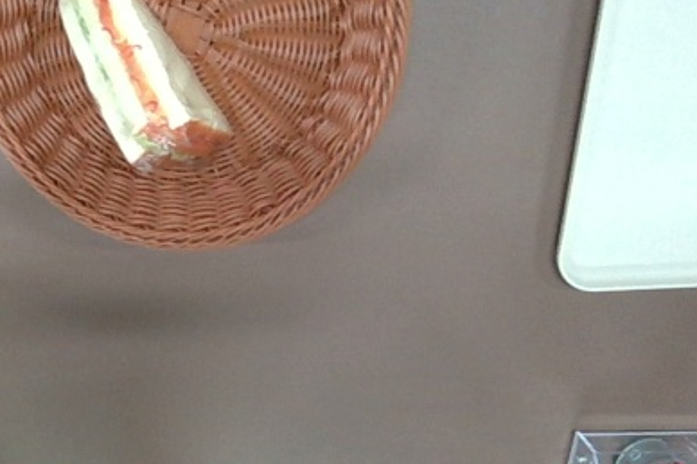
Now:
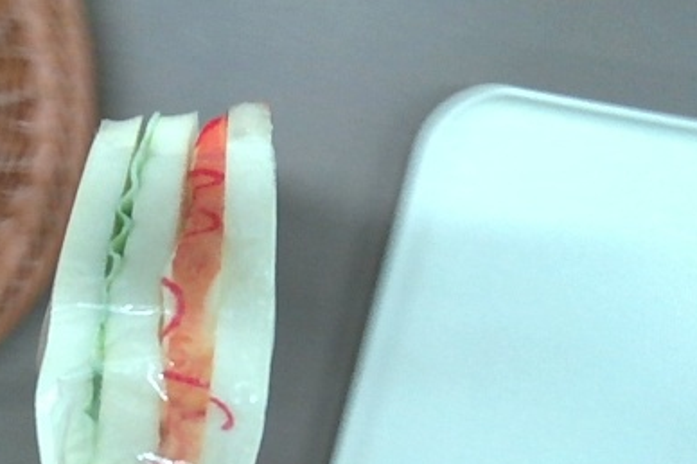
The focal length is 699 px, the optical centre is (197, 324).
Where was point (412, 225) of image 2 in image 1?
[604, 34]
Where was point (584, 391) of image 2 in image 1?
out of view
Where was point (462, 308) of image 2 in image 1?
[644, 86]
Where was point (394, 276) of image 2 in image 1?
[594, 74]
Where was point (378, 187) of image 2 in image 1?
[577, 13]
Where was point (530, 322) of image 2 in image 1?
[695, 85]
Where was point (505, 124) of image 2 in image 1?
out of view
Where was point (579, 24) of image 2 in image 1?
out of view
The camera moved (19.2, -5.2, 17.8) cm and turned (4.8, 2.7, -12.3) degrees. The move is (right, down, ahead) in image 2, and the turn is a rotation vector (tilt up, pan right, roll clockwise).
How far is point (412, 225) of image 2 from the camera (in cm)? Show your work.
In image 1: (604, 34)
Lens distortion: small
Corrected for the turn = (604, 34) rotated by (-4.8, -2.7, 12.3) degrees = (595, 191)
Parallax in x = 595 - 412 = 183 px
Pixels from centre = 595 - 197 = 398 px
Depth = (focal length * move right - pixels from centre * move ahead) / parallax = (699 * 19.2 - 398 * 17.8) / 183 = (13420.8 - 7084.4) / 183 = 6336.4 / 183 = 34.6 cm
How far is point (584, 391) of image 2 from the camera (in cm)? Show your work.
In image 1: out of view, so can't triangulate
Estimated depth: about 36.1 cm
